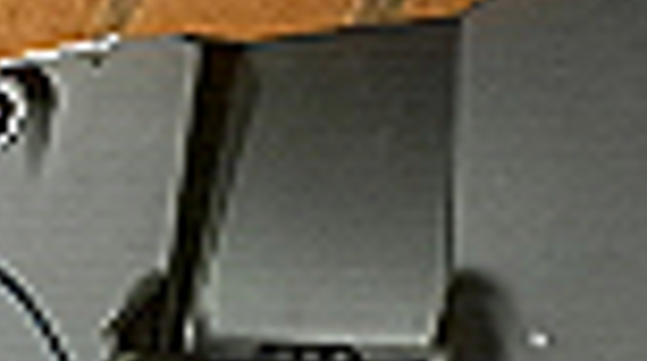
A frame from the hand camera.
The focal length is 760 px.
Measured from the camera, the point at [281, 71] is 22 in away.
The z-distance from the camera to the point at [516, 281] is 16 in.
The estimated depth of the point at [298, 180] from the camera is 21 in.
The distance from the camera to the point at [247, 188] is 21 in.
The camera sees the point at [54, 247] at a depth of 21 in.
Seen from the camera, the point at [289, 155] lies at a depth of 21 in.
The distance separating the point at [281, 71] and the point at [298, 180] is roughly 4 in.
In this image, the depth of the point at [264, 272] is roughly 20 in.
